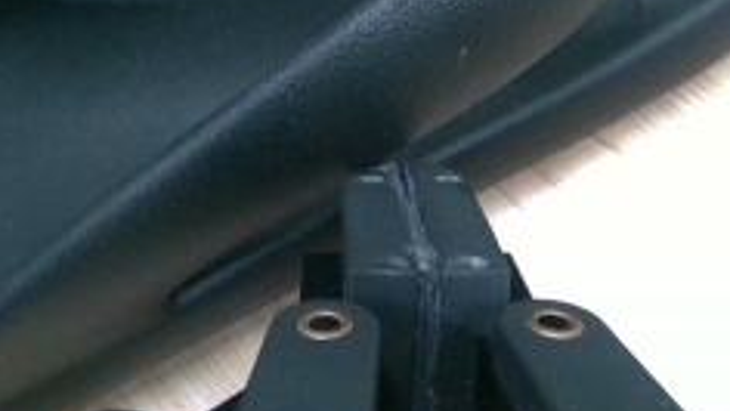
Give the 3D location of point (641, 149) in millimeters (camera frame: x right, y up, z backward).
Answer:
(55, 11, -136)

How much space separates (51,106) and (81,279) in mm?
88

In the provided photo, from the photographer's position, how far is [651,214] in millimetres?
132

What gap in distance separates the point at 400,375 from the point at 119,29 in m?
0.128

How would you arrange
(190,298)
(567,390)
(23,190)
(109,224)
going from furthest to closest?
(23,190) > (190,298) > (109,224) > (567,390)

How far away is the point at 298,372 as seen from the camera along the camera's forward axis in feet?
0.216

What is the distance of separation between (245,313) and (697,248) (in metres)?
0.085

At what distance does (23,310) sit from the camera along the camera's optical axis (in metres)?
0.093

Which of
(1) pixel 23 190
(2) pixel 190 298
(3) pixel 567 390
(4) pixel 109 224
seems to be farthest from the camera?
(1) pixel 23 190

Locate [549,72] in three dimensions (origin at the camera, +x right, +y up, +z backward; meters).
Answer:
(0.031, 0.023, -0.116)

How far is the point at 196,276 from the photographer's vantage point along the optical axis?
0.369 feet

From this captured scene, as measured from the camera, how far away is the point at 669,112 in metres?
0.134

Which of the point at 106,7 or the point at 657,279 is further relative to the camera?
the point at 106,7

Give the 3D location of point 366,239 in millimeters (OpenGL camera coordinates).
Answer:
(0, -4, -85)

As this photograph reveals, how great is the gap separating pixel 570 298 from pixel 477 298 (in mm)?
56

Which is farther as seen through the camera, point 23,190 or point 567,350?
point 23,190

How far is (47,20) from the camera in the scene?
0.173 m

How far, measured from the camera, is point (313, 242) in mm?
122

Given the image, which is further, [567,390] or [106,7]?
[106,7]

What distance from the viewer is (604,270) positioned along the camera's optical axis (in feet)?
0.428

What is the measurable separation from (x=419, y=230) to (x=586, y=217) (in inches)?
2.31

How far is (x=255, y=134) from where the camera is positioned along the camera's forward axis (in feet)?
0.312

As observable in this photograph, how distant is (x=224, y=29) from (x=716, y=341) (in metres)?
0.127
